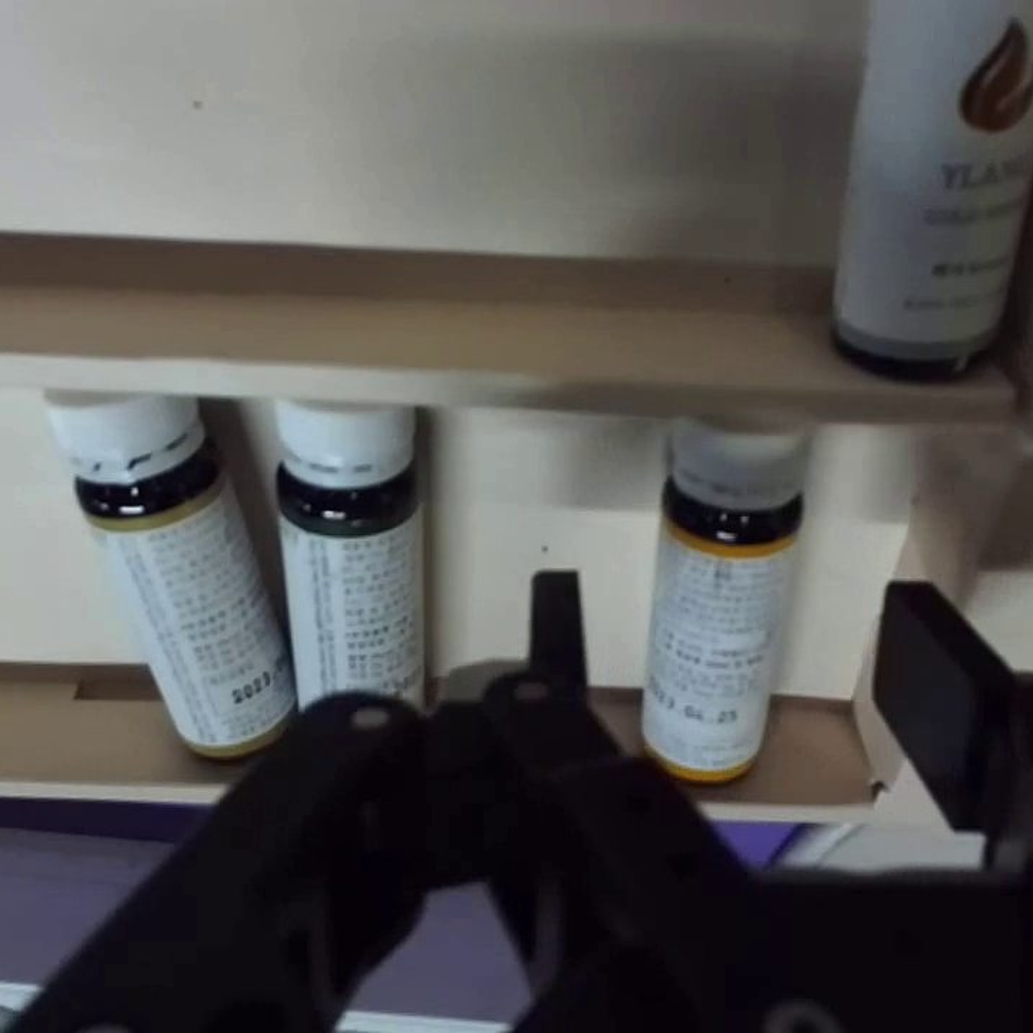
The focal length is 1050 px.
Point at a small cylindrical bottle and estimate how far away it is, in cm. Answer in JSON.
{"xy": [735, 468], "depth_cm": 16.4}
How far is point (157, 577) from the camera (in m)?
0.172
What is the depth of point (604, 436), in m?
0.184
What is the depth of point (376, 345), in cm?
15.5
